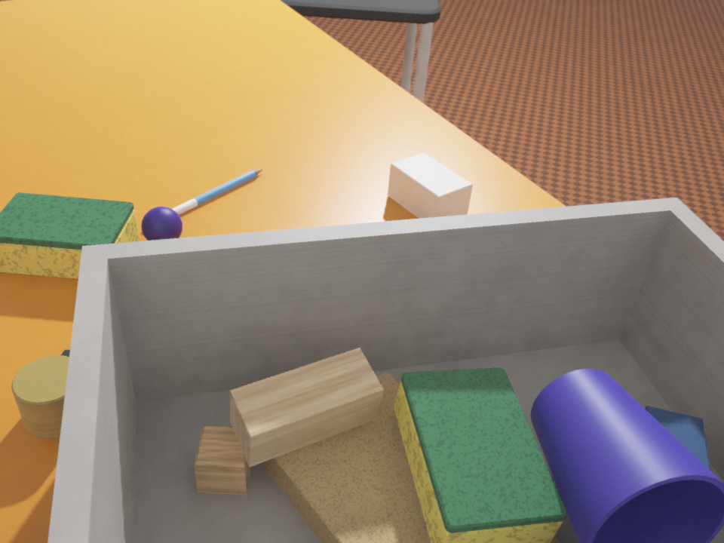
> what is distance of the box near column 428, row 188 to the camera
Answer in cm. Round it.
Looking through the camera, the box near column 428, row 188 is about 63 cm away.
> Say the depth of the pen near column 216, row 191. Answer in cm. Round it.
The distance from the camera to the pen near column 216, row 191 comes out to 66 cm.
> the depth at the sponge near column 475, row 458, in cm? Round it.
The estimated depth of the sponge near column 475, row 458 from the camera is 37 cm.
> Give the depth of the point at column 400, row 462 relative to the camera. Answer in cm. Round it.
From the lens, the point at column 400, row 462 is about 41 cm away.
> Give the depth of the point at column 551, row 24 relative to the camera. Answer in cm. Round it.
The point at column 551, row 24 lies at roughly 296 cm from the camera.
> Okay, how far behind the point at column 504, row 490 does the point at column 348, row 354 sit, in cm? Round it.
The point at column 348, row 354 sits deeper in the scene than the point at column 504, row 490, by 6 cm.
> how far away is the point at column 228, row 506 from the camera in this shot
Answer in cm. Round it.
Looking through the camera, the point at column 228, row 506 is about 40 cm away.
